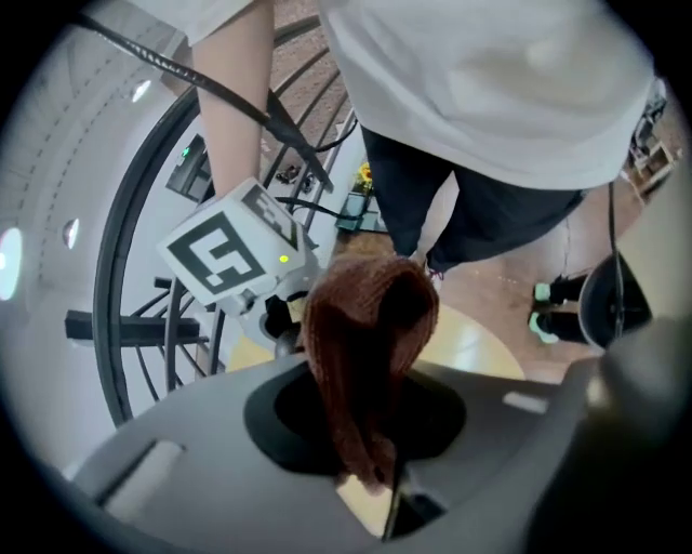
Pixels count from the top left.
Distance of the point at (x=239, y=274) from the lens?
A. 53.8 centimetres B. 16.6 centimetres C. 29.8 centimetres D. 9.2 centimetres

D

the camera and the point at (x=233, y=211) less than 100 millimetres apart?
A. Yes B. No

A

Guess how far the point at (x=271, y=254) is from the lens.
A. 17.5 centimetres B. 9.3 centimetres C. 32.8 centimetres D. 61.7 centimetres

B

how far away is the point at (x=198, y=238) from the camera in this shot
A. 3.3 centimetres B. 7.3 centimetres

B

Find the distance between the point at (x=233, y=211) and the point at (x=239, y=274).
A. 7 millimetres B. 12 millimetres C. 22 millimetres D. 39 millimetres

D

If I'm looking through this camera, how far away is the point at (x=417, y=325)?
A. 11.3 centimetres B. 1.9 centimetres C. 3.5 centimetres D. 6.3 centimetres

D

